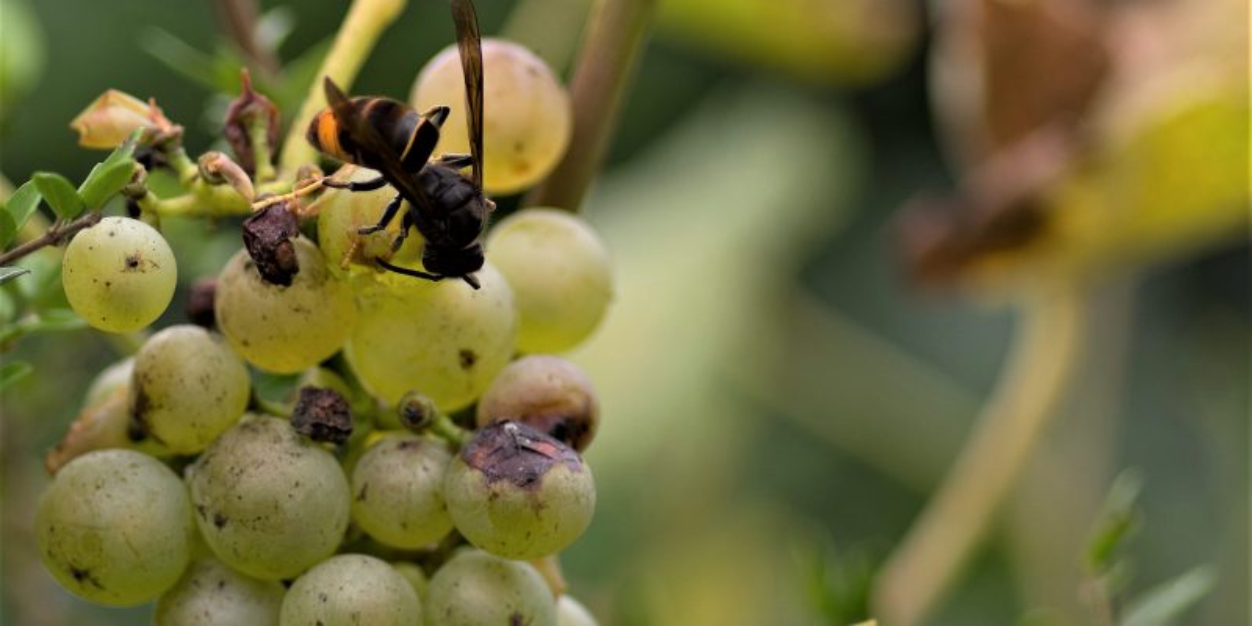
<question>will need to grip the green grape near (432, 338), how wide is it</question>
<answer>Approximately 1.5 cm.</answer>
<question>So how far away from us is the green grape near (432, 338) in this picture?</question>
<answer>Approximately 21.1 cm.</answer>
